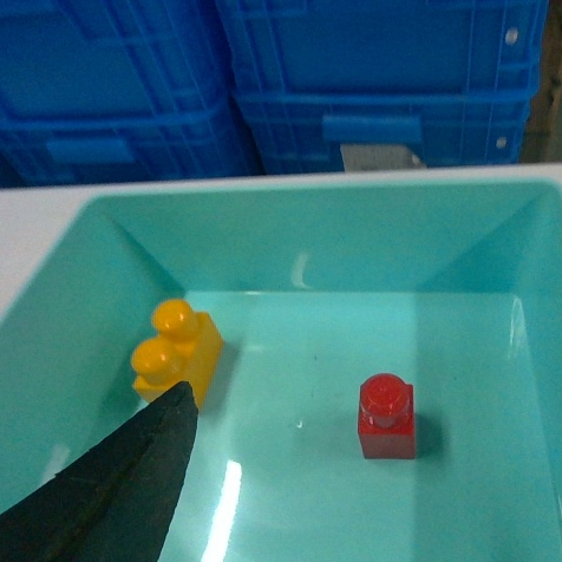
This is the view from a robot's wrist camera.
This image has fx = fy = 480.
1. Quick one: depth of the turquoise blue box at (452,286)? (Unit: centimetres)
That's 34 centimetres.
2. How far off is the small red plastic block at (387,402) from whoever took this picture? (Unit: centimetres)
The depth is 24 centimetres.
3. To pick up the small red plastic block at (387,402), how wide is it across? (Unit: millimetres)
30 millimetres
